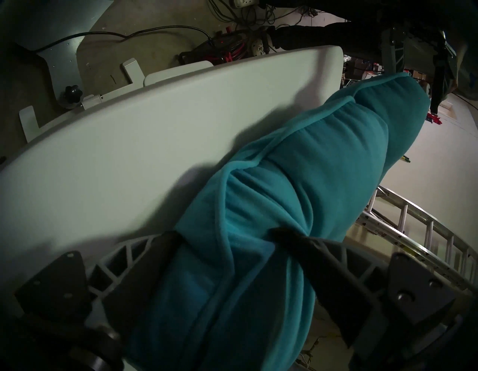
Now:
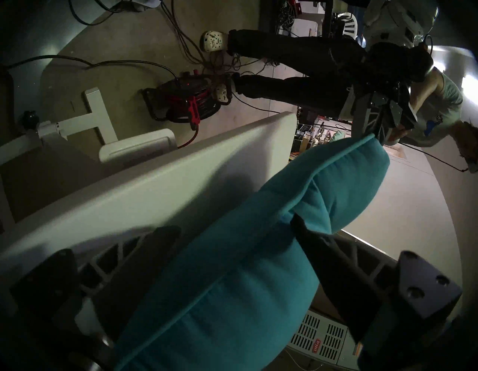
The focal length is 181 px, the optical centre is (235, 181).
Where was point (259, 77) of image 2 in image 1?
[296, 27]
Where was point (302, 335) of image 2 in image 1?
hidden
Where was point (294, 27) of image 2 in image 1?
out of view
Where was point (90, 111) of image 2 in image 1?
[130, 81]
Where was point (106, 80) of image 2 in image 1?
[142, 50]
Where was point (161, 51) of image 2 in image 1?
[191, 14]
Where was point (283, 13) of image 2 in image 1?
out of view
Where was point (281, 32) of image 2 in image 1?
out of view
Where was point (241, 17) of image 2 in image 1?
out of view
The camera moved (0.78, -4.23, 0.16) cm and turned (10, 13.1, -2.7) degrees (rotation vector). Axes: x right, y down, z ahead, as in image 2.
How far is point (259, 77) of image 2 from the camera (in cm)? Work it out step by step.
Match in image 1: (296, 27)
Lens distortion: too large to triangulate
Depth by eye ≈ 122.3 cm
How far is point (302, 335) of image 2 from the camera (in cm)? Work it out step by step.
Match in image 1: hidden, so can't triangulate
Depth by eye ≈ 121.7 cm
